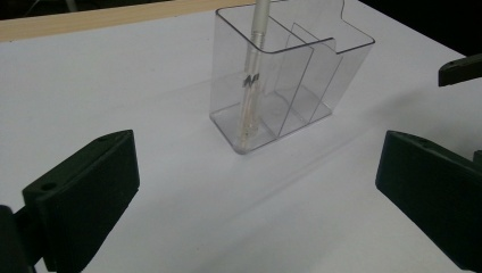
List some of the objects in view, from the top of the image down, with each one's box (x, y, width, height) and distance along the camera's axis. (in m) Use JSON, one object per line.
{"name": "white pen", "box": [238, 0, 33, 152], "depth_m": 0.196}
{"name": "clear plastic pen holder", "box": [210, 6, 164, 148], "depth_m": 0.180}

